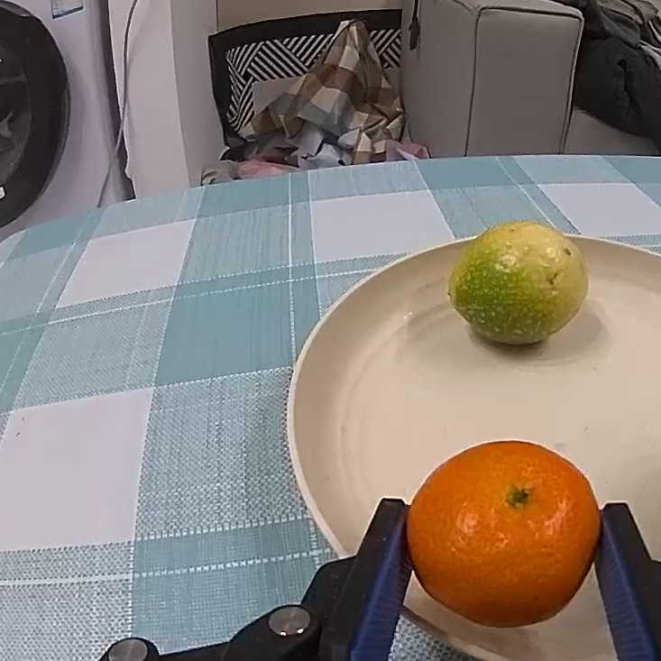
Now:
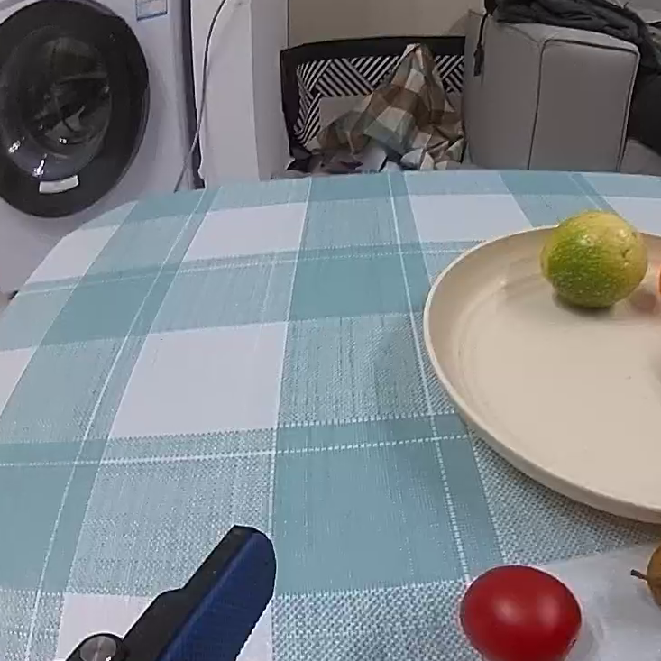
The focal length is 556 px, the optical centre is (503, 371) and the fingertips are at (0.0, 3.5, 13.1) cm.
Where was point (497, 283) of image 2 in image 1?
[398, 319]
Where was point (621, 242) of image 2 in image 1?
[548, 264]
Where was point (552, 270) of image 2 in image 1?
[461, 302]
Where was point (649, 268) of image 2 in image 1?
[591, 284]
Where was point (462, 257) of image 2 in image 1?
[350, 292]
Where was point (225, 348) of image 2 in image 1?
[85, 428]
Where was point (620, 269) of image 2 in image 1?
[546, 299]
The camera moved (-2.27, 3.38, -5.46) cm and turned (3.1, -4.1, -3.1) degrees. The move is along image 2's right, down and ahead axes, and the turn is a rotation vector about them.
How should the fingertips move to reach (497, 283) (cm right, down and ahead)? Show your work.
In image 1: (398, 319)
Lens distortion: small
Corrected for the turn = (398, 319) rotated by (-3.1, 4.1, 3.1) degrees = (441, 345)
Shift in y = 345 - 283 = 62 px
Pixels from centre = 345 - 371 = -26 px
Depth = (focal length * move down - pixels from centre * move ahead) / shift = (556 * 3.38 - (-26) * (-5.46)) / 62 = (1879.28 - 141.96) / 62 = 1737.32 / 62 = 28.0 cm
Right of the camera = (x - centre x) * depth / focal length = (497 - 503) * 28.0 / 556 = -0.3 cm
Down from the camera = (y - centre y) * depth / focal length = (283 - 371) * 28.0 / 556 = -4.4 cm
Offset = (right, down, depth) - fingertips = (-0.3, -4.4, 28.0) - (0.0, 3.5, 13.1) = (-0.3, -7.9, 14.9) cm
Would closing now pinch that exact spot? no
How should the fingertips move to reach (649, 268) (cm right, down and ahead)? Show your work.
In image 1: (591, 284)
Lens distortion: small
Corrected for the turn = (591, 284) rotated by (-3.1, 4.1, 3.1) degrees = (635, 320)
Shift in y = 320 - 268 = 52 px
Pixels from centre = 320 - 371 = -51 px
Depth = (focal length * move down - pixels from centre * move ahead) / shift = (556 * 3.38 - (-51) * (-5.46)) / 52 = (1879.28 - 278.46) / 52 = 1600.82 / 52 = 30.8 cm
Right of the camera ~ 8.4 cm
Down from the camera ~ -5.9 cm
Offset = (right, down, depth) - fingertips = (8.4, -5.9, 30.8) - (0.0, 3.5, 13.1) = (8.4, -9.4, 17.7) cm
Would closing now pinch that exact spot? no
